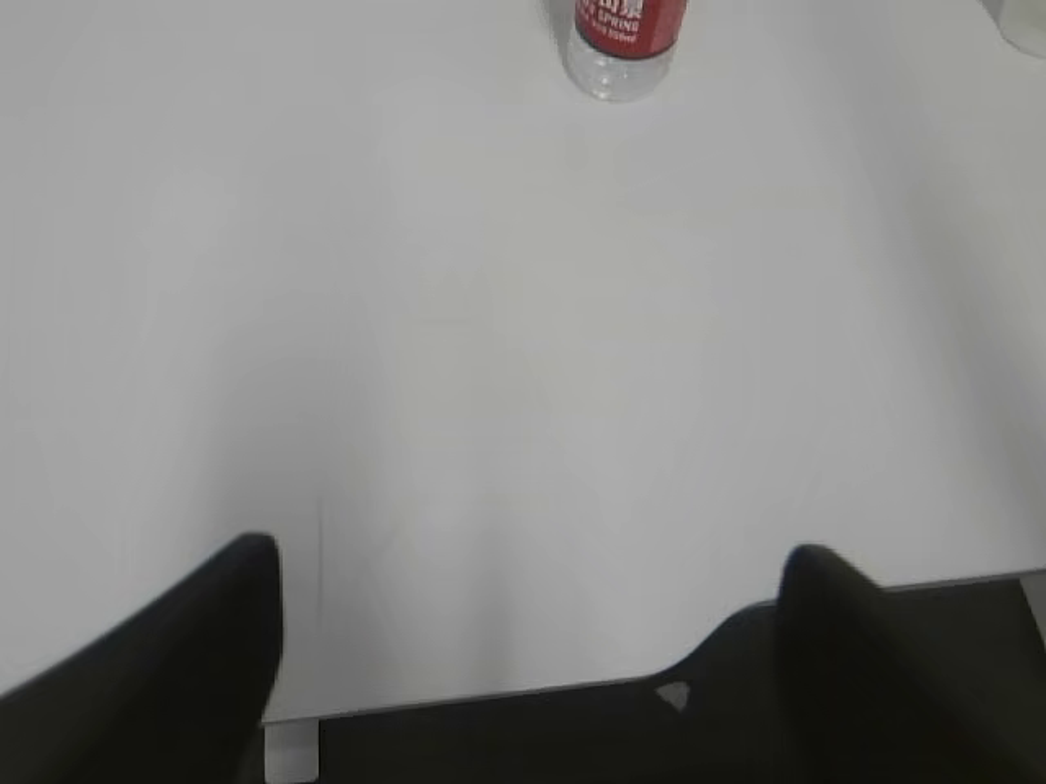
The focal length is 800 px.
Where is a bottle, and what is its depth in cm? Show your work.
Location: (623, 40)
Endpoints: (567, 50), (672, 50)
Apparent span = 672 - 567 = 105 px
Real span: about 6.2 cm
Depth = focal length * real span / apparent span = 800 * 6.2 / 105 = 47.2 cm
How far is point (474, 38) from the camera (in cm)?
49.6
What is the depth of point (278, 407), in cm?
36.9
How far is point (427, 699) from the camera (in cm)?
31.2
